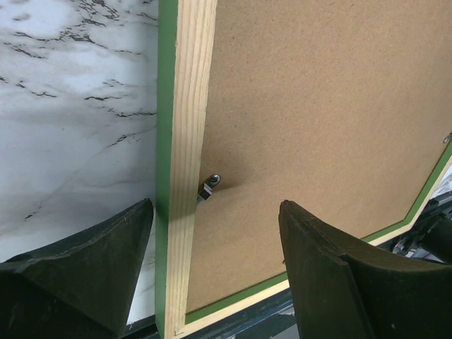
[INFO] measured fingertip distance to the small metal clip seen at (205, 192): 1.1cm
